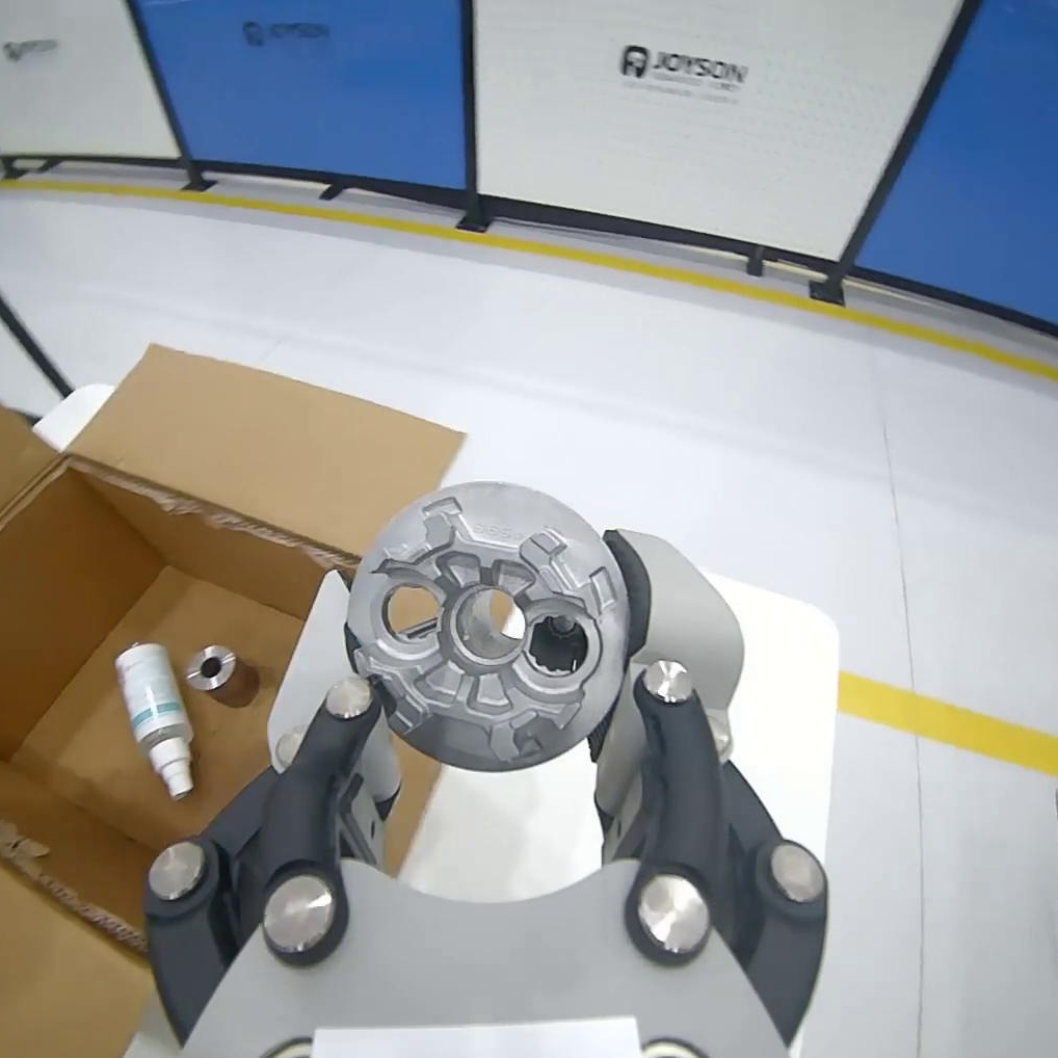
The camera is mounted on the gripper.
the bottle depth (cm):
38
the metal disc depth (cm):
10
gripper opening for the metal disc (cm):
6
